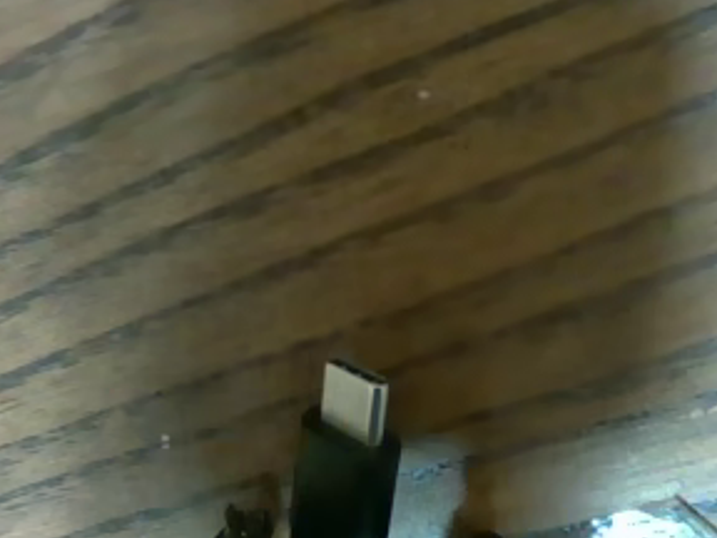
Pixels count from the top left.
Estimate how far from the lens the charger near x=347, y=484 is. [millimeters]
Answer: 87 millimeters.
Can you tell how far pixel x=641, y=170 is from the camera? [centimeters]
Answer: 8.0 centimeters.
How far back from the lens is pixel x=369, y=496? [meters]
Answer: 0.087 meters.
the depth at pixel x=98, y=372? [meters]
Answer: 0.095 meters.
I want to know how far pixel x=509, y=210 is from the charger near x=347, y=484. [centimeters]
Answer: 3.4 centimeters.
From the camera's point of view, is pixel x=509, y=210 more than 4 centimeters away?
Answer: Yep.
